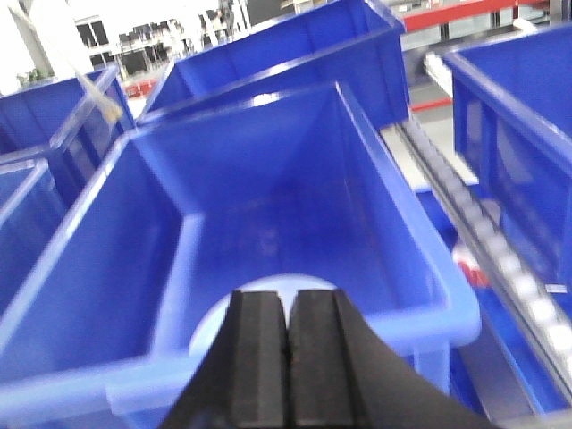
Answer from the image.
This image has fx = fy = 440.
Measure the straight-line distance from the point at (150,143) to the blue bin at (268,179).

About 0.192 m

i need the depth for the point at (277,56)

About 1.046 m

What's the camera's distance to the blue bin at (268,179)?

About 0.715 m

